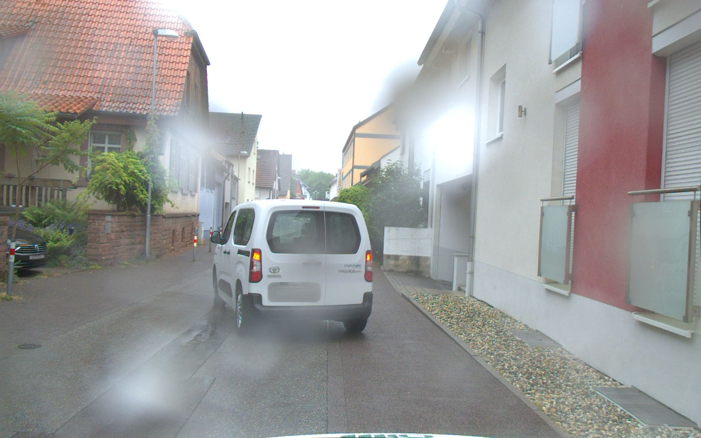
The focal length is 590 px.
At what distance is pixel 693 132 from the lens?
526 cm

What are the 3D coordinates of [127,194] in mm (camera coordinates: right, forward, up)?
(-6352, 16397, 557)

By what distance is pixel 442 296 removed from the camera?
12.3 m

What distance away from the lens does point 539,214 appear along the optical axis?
8849 millimetres

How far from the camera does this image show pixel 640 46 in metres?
6.01

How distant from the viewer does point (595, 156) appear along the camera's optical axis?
6949mm

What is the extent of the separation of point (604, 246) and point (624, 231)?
0.46m

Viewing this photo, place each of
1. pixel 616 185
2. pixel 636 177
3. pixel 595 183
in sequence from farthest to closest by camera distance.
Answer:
pixel 595 183, pixel 616 185, pixel 636 177

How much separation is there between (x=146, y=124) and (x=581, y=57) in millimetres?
13970

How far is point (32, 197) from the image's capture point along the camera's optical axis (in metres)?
17.7

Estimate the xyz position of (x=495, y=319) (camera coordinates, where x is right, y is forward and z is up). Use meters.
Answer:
(2.27, 9.64, -1.62)

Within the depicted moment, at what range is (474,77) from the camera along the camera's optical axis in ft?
45.2

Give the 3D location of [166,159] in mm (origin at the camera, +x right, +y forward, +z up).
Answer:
(-5916, 18357, 1654)

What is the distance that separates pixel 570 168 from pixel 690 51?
282cm

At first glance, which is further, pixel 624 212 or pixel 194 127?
pixel 194 127

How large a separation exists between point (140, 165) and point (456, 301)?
967 cm

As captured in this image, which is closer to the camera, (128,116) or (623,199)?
(623,199)

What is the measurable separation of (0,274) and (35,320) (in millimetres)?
3886

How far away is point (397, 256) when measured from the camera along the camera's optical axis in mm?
18690

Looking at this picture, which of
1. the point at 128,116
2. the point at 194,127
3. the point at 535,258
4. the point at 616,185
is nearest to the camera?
the point at 616,185

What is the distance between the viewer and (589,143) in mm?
7083

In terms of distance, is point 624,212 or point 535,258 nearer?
point 624,212

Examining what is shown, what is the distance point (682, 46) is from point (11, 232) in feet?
37.3
